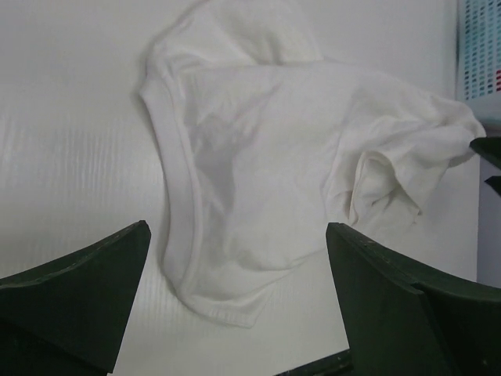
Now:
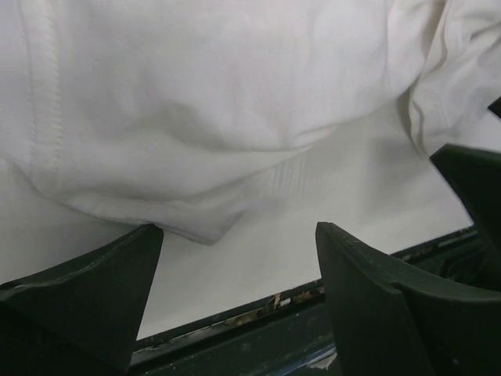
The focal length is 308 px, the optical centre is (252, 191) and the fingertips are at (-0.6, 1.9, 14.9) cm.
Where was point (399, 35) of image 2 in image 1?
[332, 210]
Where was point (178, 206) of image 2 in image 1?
[230, 304]
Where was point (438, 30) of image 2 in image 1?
[351, 204]
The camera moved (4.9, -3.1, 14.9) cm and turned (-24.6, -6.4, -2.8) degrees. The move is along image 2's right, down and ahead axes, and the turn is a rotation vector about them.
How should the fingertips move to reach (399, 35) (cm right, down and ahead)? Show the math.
Same point in image 1: (332, 210)
Lens distortion: small
Without the rotation = (332, 210) rotated by (24.6, 6.4, 2.8) degrees = (380, 76)
Shift in y = 76 - 35 = 41 px
Pixels from centre = 76 - 191 = -115 px
Depth = (focal length * move down - pixels from centre * move ahead) / shift = (308 * (-3.1) - (-115) * 14.9) / 41 = (-954.8 - (-1713.5)) / 41 = 758.7 / 41 = 18.5 cm
Right of the camera: about 8.9 cm
Down from the camera: about -9.6 cm
From the fingertips = (right, down, depth) - fingertips = (8.9, -9.6, 18.5) - (-0.6, 1.9, 14.9) = (9.5, -11.5, 3.6) cm
Between the fingers? no
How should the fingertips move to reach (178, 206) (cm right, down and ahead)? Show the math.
Same point in image 1: (230, 304)
Lens distortion: small
Without the rotation = (230, 304) rotated by (24.6, 6.4, 2.8) degrees = (263, 167)
Shift in x = 263 - 178 = 85 px
Pixels from centre = 263 - 252 = 11 px
Depth = (focal length * move right - pixels from centre * move ahead) / shift = (308 * 4.9 - 11 * 14.9) / 85 = (1509.2 - 163.9) / 85 = 1345.3 / 85 = 15.8 cm
Right of the camera = (x - centre x) * depth / focal length = (178 - 252) * 15.8 / 308 = -3.8 cm
Down from the camera = (y - centre y) * depth / focal length = (206 - 191) * 15.8 / 308 = 0.8 cm
From the fingertips = (right, down, depth) - fingertips = (-3.8, 0.8, 15.8) - (-0.6, 1.9, 14.9) = (-3.2, -1.1, 0.9) cm
Between the fingers? maybe
